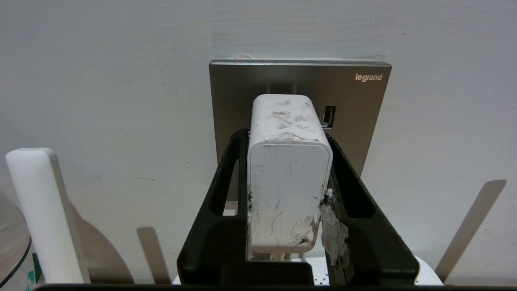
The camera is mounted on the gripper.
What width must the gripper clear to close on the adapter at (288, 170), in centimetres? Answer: 3cm.
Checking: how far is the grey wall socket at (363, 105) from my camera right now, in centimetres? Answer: 14cm.
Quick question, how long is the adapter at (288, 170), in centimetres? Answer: 7cm.
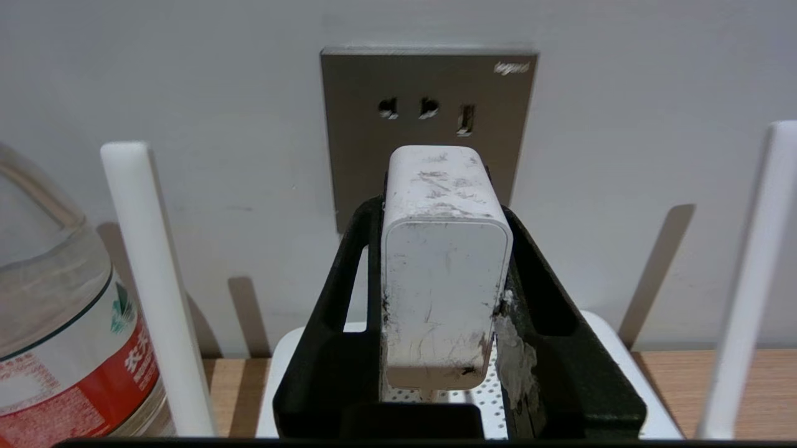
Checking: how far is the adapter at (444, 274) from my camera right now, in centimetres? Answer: 10cm.
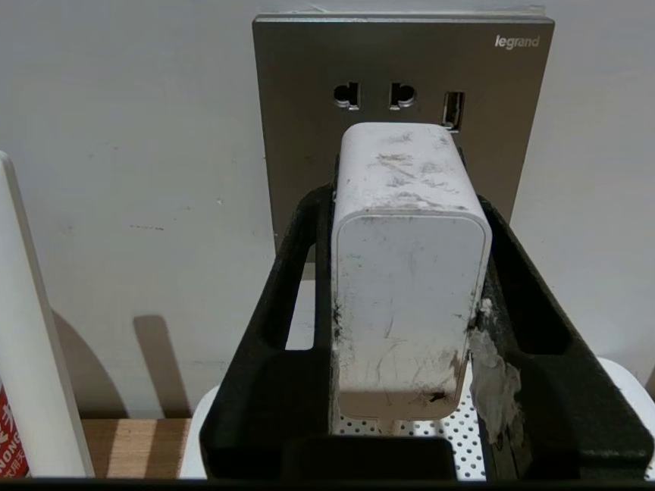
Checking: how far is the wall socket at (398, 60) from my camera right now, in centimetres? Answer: 15cm.
